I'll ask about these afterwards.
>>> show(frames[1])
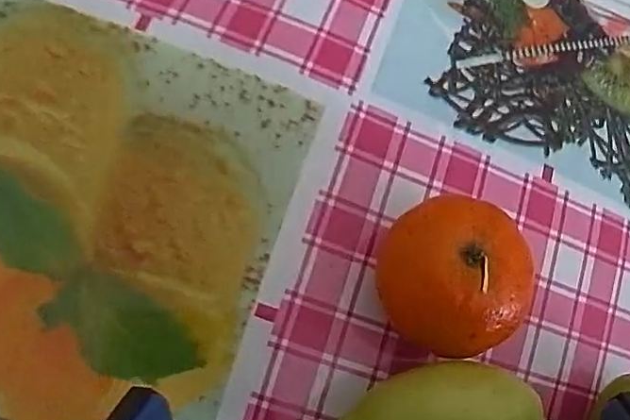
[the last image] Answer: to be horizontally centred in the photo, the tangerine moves left.
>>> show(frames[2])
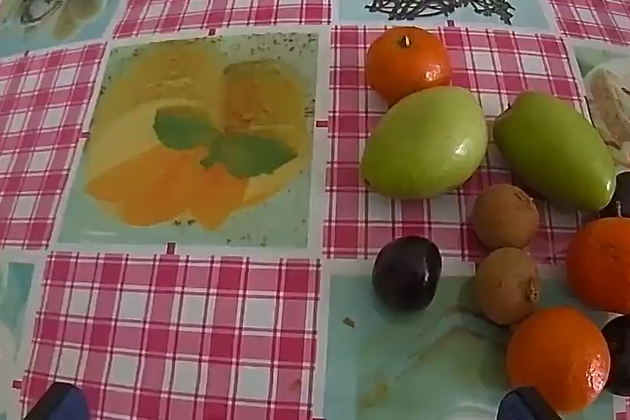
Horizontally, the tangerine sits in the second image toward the right.
